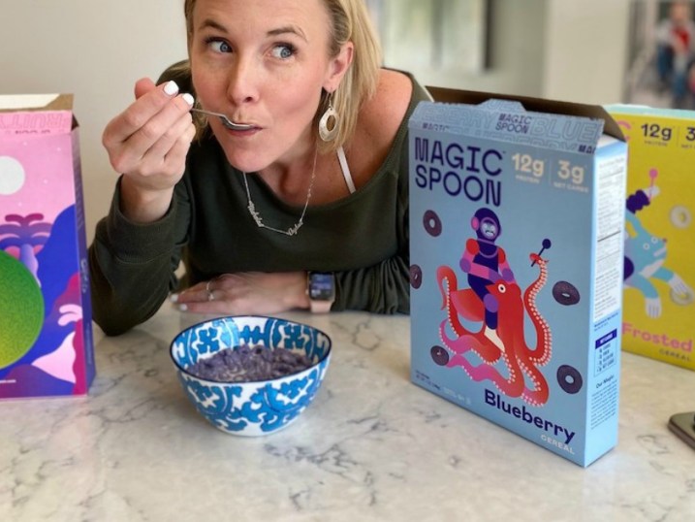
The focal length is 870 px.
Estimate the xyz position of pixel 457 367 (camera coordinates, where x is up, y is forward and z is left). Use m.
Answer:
(-0.11, 0.89, -0.11)

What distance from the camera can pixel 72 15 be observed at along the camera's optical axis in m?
1.63

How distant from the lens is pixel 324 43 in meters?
1.10

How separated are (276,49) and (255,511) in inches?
21.9

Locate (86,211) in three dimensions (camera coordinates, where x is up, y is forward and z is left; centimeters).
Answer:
(10, 174, 53)

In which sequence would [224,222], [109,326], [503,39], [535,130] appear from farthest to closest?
[503,39] → [224,222] → [109,326] → [535,130]

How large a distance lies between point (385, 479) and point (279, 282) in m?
0.47

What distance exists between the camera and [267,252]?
1.27 meters

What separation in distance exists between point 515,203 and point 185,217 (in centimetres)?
60

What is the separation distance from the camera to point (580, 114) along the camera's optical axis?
2.46ft

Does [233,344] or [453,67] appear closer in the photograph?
[233,344]

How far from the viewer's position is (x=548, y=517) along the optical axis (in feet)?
2.33

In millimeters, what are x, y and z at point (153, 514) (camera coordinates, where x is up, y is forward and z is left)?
(-207, 707, 158)

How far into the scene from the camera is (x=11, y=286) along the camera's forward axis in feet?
2.89

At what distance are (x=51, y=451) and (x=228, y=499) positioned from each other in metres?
0.19

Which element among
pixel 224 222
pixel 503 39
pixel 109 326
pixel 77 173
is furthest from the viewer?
pixel 503 39

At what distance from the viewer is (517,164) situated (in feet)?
2.54

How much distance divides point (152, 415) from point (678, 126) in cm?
62

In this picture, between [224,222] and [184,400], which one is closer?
[184,400]

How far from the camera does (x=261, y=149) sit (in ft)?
3.56

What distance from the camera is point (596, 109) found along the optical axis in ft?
2.39

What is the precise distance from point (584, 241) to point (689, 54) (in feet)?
6.13

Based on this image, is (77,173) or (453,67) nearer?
(77,173)
